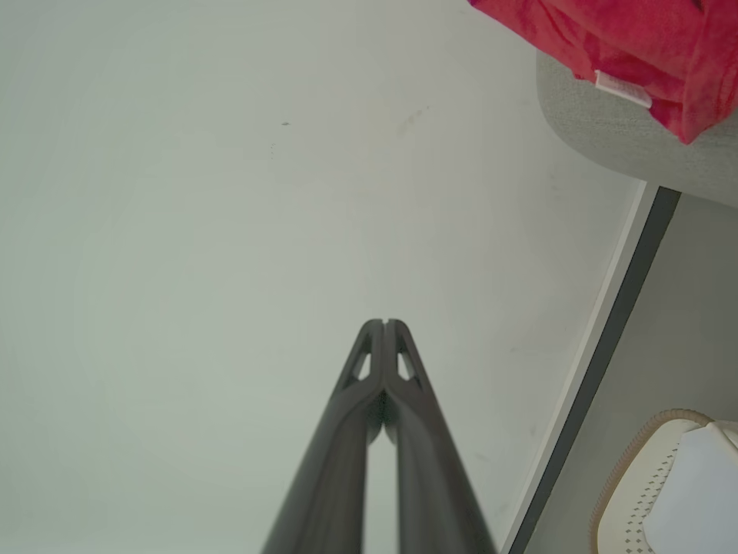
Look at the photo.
(1) How far apart are the spot at 49,337 and the spot at 646,251 in real space, point to point?
Solution: 40 in
(2) Which is the closer of the two, the spot at 49,337 or the spot at 126,515?
Solution: the spot at 49,337
(3) The spot at 216,175 is how far from the camera?
Solution: 22 in
(4) Work out how far the spot at 50,87 is from the camera's viewpoint.
Solution: 20 in
(5) What's the depth to the spot at 416,191?
Solution: 22 in
(6) Can you tell how far the spot at 593,296 is from the camera?
Solution: 24 in
(7) Using depth, how far is the spot at 126,515 from the spot at 50,87?
Solution: 33 in
(8) The spot at 646,251 is how far from the camera?
Solution: 23 in
